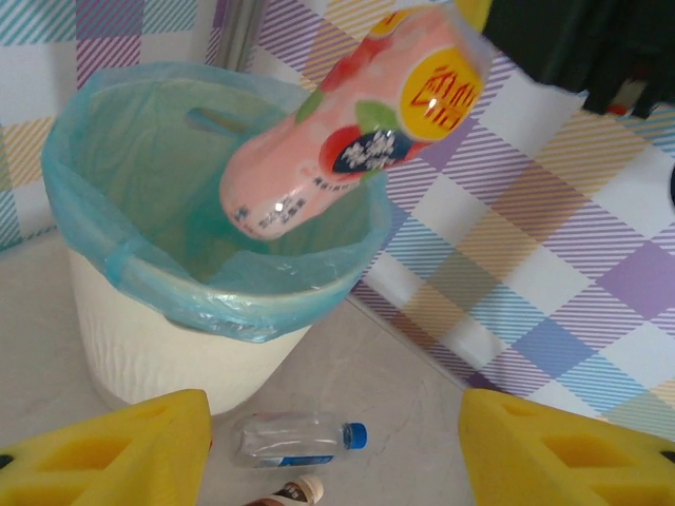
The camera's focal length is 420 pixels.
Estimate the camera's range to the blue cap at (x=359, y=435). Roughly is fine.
Around 51 cm
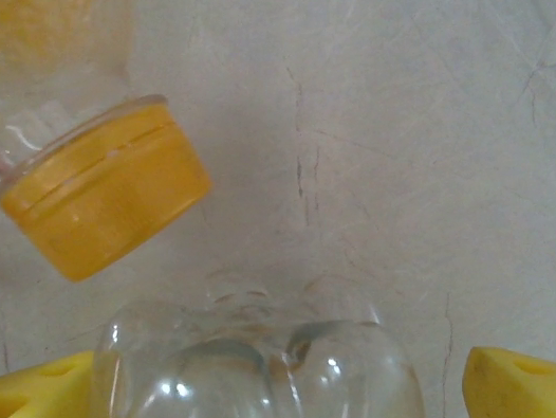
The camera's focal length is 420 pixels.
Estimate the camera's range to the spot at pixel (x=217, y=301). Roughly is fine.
Around 11 cm
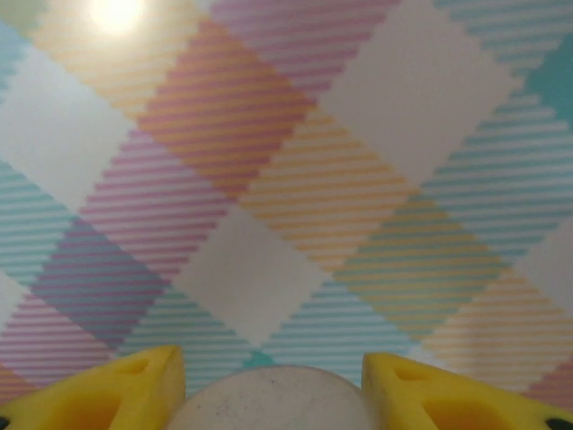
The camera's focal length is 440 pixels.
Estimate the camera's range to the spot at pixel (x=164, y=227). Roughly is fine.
Around 32 cm
